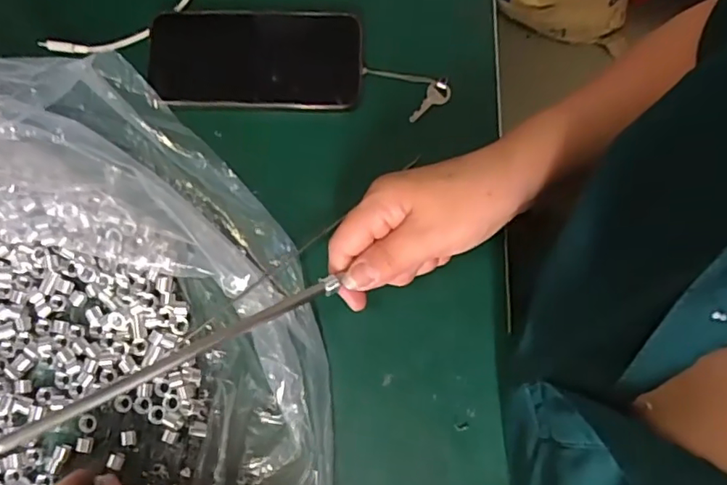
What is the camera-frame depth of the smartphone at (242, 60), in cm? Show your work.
Opposite edges: (149, 59), (362, 63)
Actual size across the view ≈ 16.1 cm
Apparent size = sqrt((362 - 149)^2 + (63 - 59)^2) = 213 px
Focal length ≈ 550 px
Depth = focal length * actual size / apparent size = 550 * 16.1 / 213 = 41.6 cm
